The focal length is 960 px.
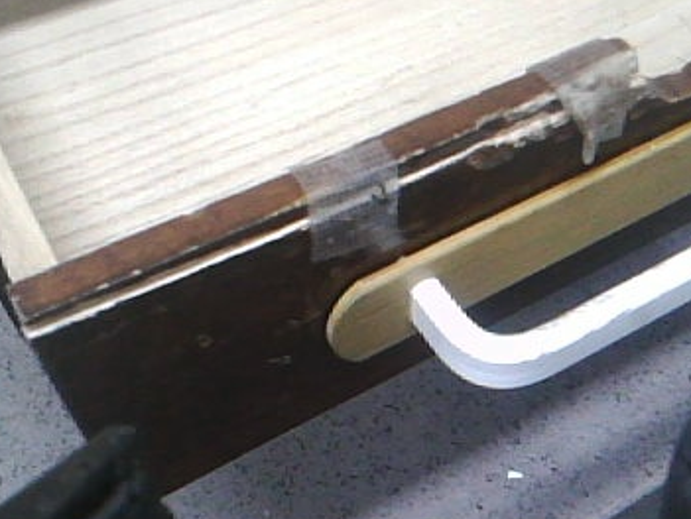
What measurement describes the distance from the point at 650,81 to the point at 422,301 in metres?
0.071

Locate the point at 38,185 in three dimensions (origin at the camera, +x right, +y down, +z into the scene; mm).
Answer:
(-88, -21, 289)

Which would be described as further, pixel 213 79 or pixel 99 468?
pixel 213 79

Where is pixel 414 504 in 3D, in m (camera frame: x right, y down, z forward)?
(0.025, 0.087, 0.341)

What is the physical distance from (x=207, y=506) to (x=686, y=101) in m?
0.220

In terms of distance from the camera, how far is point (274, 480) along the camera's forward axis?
35.2 cm

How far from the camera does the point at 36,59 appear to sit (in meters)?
0.324

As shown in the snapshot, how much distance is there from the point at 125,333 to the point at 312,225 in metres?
0.040

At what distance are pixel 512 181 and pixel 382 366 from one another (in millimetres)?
58

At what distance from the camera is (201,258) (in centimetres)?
18.0

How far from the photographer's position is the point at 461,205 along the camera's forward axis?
20.6 centimetres

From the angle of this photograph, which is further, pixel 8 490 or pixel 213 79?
pixel 8 490

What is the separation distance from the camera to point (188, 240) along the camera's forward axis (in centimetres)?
17.9

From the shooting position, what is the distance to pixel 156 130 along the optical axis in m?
0.299

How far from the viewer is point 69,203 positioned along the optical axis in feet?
0.931

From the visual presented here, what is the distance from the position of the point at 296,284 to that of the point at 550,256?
6.9cm

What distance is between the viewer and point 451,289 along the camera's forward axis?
0.723 feet

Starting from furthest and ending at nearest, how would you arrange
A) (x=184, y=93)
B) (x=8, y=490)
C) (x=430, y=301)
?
(x=8, y=490), (x=184, y=93), (x=430, y=301)

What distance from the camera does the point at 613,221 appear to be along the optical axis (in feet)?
0.772

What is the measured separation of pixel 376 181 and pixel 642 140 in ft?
0.238

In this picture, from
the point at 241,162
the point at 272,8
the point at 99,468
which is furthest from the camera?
the point at 272,8

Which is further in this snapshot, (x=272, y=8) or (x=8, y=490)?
(x=8, y=490)

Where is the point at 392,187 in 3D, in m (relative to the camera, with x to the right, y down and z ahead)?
(0.009, -0.014, 0.191)
